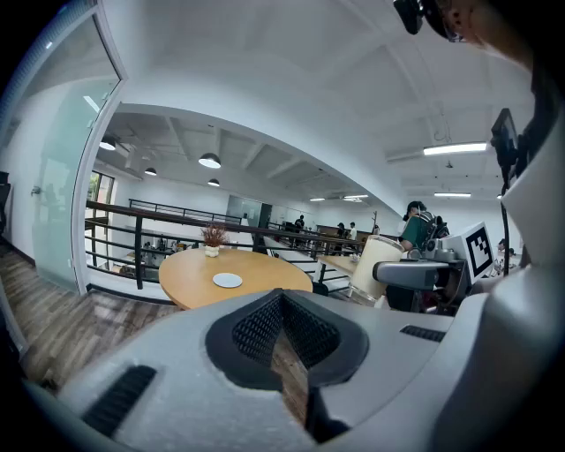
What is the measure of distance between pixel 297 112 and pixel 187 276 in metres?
2.45

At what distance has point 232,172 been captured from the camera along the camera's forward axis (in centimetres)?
639.2

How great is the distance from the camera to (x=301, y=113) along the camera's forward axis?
69.44 inches

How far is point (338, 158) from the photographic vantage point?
217.1 centimetres

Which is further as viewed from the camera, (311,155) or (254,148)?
(254,148)

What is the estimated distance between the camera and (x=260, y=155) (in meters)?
5.20

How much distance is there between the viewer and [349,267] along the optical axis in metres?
1.40

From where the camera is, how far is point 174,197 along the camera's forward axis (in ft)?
17.08

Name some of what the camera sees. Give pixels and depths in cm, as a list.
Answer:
- cup [369,266]: 15.9 cm
- dish [226,281]: 64.4 cm

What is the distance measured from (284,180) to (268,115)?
5651 mm

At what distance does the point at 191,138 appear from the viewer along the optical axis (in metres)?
3.81

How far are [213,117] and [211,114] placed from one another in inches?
1.84

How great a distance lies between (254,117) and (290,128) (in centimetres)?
52.7

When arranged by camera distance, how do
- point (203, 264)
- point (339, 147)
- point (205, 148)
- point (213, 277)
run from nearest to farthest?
1. point (213, 277)
2. point (203, 264)
3. point (339, 147)
4. point (205, 148)

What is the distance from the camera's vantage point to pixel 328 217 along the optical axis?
696.1cm

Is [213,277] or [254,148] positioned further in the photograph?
[254,148]

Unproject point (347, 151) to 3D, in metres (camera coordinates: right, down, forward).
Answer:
(1.288, -1.448, 2.315)

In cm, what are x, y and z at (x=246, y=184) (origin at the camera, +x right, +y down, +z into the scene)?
(-191.0, -207.2, 679.0)
